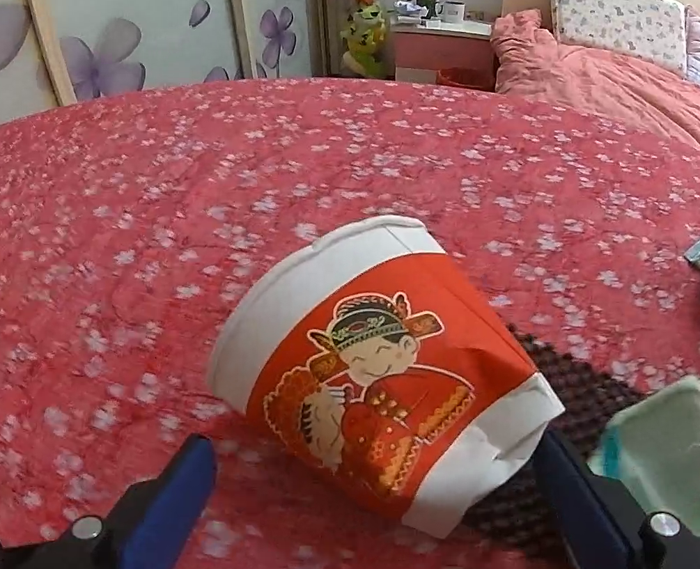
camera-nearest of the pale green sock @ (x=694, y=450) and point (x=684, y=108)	the pale green sock @ (x=694, y=450)
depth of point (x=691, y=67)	1274 mm
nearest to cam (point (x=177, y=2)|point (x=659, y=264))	point (x=659, y=264)
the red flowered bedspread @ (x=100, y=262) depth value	205 mm
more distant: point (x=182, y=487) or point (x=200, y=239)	point (x=200, y=239)
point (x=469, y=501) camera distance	94 mm
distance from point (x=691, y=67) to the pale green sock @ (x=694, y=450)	2110 mm
